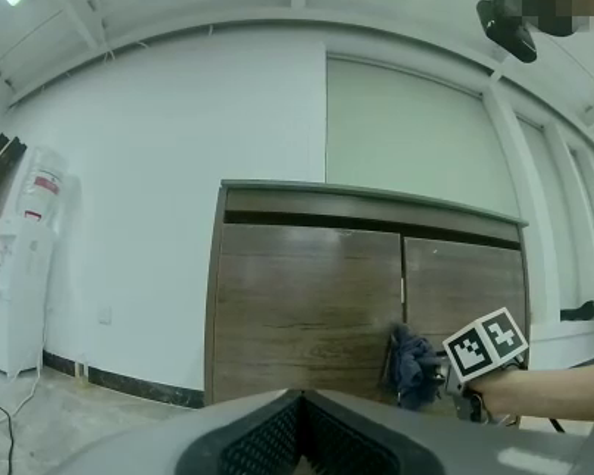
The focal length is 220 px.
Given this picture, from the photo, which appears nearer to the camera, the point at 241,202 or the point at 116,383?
the point at 241,202

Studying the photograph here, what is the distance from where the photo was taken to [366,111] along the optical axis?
4.803ft

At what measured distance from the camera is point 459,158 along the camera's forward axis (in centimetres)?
138.5

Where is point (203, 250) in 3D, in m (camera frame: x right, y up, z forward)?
(-0.419, -0.050, 0.955)

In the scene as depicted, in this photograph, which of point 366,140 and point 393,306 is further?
point 366,140

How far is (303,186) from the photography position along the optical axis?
1.470ft

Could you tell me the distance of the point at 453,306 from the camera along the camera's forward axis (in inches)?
15.43

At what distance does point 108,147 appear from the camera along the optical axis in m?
1.14

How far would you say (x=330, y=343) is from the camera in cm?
36.7

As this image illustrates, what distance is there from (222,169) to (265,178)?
0.22 metres

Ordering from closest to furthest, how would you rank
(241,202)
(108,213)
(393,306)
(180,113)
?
(393,306), (241,202), (108,213), (180,113)

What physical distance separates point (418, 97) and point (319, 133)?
1.07 meters

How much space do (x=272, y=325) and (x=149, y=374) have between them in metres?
0.87

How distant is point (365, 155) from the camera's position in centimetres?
134.0

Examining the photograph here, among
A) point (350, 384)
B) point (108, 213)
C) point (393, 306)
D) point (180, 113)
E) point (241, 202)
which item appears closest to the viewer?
point (350, 384)

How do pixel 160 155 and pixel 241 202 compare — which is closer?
pixel 241 202

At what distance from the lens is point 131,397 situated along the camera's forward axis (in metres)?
0.70

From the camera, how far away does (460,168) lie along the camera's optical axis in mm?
1357

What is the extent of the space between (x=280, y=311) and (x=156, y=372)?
853 millimetres

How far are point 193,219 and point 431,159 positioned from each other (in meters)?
1.49

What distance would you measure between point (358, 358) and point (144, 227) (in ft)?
3.63

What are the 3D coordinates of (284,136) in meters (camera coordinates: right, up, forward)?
(-0.065, 0.544, 1.167)

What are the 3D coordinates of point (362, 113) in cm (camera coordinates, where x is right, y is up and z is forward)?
(44.1, 86.3, 145.2)
